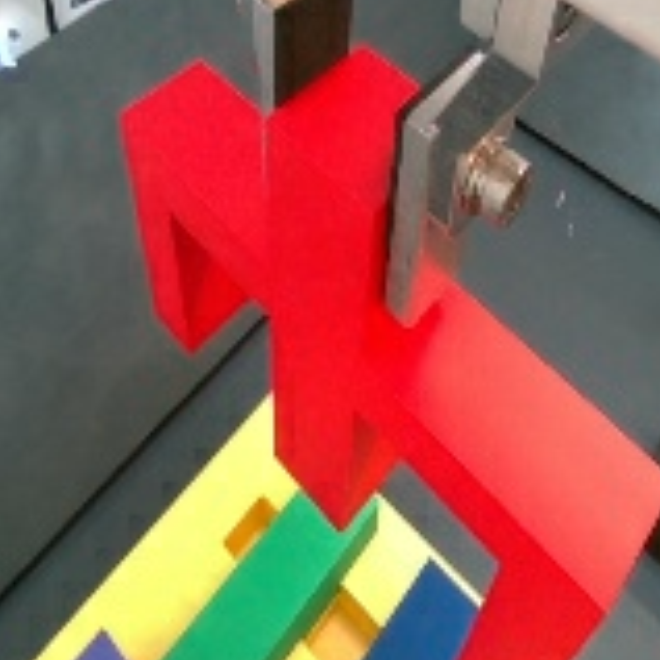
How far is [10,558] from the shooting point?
0.410 metres

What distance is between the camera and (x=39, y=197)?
0.427 metres

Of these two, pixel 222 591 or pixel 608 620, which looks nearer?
pixel 222 591

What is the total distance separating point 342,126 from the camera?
0.138 meters

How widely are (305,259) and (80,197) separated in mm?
339

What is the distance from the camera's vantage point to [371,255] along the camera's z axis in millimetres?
133

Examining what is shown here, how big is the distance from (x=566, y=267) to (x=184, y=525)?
0.360 m

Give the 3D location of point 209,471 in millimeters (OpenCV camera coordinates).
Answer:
(-74, 65, 396)

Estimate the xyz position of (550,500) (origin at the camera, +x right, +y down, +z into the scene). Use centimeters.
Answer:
(4.6, 2.7, 13.6)

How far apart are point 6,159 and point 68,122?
0.148ft

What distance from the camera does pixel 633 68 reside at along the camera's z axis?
0.594 meters

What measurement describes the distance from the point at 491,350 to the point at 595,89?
527 millimetres

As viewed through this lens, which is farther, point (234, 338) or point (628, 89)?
point (628, 89)

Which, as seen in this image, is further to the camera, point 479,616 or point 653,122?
point 653,122

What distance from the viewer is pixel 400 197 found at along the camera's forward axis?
0.405 feet

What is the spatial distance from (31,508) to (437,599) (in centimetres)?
26.7

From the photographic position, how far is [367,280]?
137 mm

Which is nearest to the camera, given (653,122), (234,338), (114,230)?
(114,230)

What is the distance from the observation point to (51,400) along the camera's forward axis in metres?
0.428

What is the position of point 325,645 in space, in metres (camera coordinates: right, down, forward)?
(-0.002, 0.137, 0.372)

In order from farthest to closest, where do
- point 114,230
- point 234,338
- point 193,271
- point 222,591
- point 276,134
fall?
point 234,338 > point 114,230 > point 222,591 > point 193,271 > point 276,134

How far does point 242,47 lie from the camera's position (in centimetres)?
51.2

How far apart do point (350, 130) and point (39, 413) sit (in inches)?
13.95
